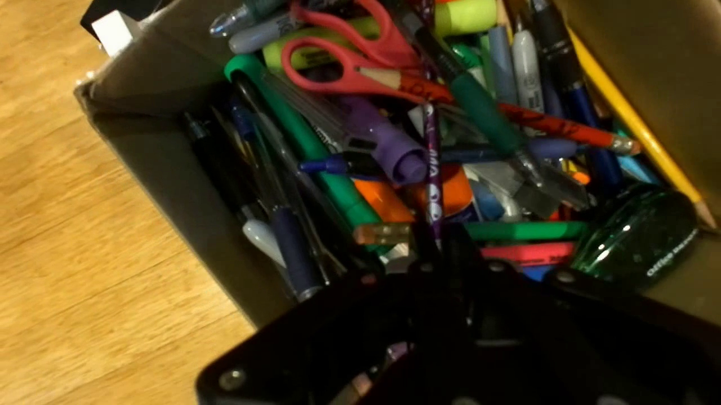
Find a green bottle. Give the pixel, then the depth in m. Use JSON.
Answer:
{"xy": [636, 236], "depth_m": 0.195}

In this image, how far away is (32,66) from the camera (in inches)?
27.28

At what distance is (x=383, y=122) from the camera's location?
0.186 m

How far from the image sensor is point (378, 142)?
0.594 ft

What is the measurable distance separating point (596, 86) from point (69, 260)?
0.848m

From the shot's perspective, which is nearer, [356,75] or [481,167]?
[356,75]

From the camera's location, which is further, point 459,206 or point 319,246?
point 459,206

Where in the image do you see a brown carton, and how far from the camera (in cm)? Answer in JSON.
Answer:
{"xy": [168, 196], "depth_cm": 15.9}

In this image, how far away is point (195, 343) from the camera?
75.2cm

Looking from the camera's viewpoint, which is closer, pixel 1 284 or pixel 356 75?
pixel 356 75

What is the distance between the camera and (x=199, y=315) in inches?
29.33

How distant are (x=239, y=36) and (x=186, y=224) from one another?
0.279ft

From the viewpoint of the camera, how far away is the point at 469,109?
0.180 metres

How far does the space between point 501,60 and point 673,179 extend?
102mm

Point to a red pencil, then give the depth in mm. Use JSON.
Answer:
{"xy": [549, 122], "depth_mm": 193}

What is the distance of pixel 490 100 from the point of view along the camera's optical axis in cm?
17.9

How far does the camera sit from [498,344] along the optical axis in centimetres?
9.7

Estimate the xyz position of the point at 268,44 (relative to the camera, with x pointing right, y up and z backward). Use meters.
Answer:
(-0.044, 0.074, -0.191)

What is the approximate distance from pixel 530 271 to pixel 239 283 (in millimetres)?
129

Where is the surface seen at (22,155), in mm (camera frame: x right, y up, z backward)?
(-587, 85, -713)
